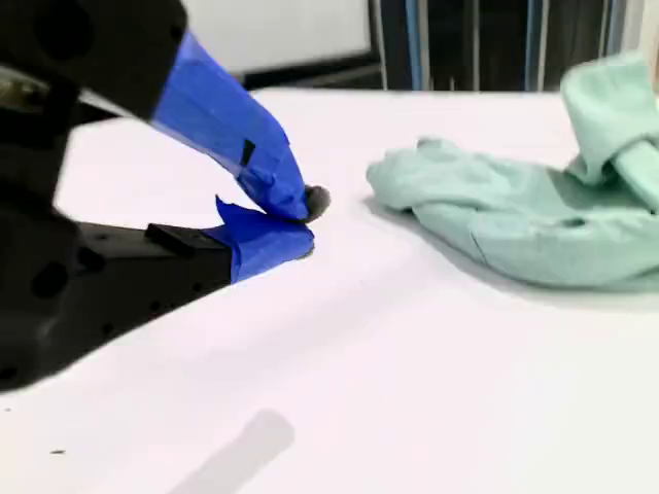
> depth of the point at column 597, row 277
16.8 cm
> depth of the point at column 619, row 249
16.1 cm
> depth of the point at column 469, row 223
20.0 cm
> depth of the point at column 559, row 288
17.8 cm
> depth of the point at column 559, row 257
16.9 cm
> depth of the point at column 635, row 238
15.9 cm
